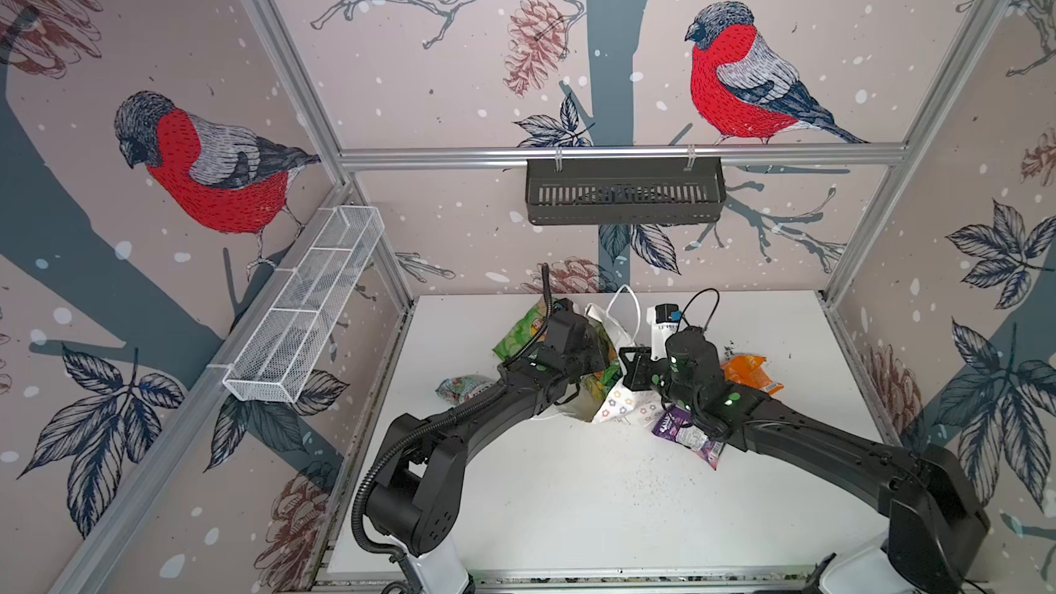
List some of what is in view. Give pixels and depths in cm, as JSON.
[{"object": "horizontal aluminium frame bar", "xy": [547, 154], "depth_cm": 94.5}, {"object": "black hanging wire basket", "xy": [558, 194], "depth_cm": 94.8}]
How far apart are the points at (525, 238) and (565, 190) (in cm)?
22.9
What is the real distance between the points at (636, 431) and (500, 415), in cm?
46.6
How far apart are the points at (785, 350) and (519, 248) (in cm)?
72.2
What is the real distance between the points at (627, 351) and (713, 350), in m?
0.208
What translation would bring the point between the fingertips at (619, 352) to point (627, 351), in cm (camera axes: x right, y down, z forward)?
1.3, -0.2, -2.7
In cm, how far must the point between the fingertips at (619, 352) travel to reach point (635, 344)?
3.8
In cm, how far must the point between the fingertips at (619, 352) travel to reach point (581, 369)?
8.0
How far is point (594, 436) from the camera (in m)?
0.965
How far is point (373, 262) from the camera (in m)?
1.127
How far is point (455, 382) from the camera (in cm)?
99.0
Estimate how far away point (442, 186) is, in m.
1.015
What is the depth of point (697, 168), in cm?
94.0
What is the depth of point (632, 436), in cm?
96.2
